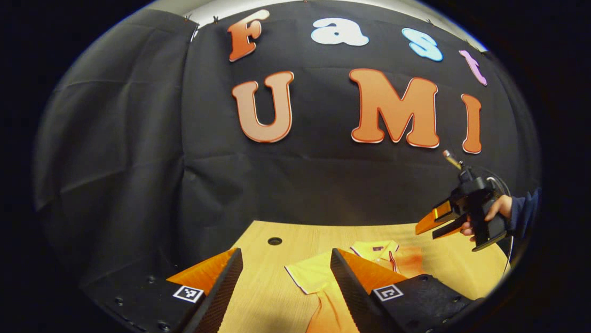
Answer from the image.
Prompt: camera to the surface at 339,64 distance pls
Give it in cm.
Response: 57cm

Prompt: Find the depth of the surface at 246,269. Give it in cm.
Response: 41cm

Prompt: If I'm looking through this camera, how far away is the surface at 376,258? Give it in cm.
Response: 44cm

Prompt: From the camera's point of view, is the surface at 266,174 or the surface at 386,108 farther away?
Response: the surface at 266,174

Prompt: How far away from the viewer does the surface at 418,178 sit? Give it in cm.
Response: 57cm

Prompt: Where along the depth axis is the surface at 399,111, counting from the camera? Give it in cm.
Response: 53cm

